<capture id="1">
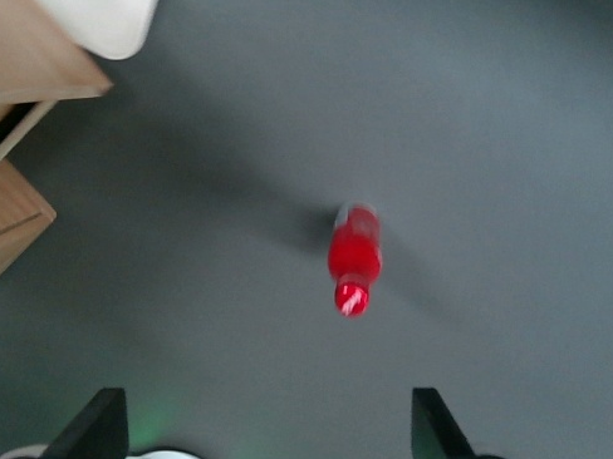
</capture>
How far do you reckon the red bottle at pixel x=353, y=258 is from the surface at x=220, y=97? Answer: 24.5 cm
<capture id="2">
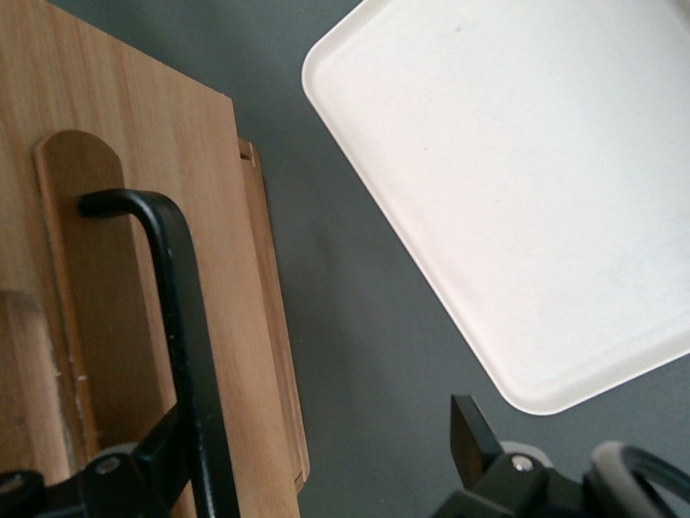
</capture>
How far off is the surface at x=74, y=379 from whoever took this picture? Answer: 12.8 cm
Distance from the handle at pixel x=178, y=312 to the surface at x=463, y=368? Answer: 30.9 cm
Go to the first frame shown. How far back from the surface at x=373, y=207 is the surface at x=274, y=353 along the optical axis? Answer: 8.8 cm
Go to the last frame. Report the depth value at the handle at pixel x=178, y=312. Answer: 12.2 cm
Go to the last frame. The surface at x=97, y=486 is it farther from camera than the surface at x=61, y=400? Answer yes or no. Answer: no
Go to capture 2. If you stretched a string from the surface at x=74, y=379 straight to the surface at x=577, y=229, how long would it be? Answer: 34.5 cm
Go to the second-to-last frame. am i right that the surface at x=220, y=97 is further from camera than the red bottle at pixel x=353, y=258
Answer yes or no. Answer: yes
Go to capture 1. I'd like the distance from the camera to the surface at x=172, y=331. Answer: 65.9 cm
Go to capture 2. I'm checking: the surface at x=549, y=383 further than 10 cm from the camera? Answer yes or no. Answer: yes
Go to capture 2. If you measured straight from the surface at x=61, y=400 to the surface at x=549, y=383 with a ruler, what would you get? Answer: 35.0 cm
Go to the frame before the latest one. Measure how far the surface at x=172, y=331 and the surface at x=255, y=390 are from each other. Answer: 14.3 cm
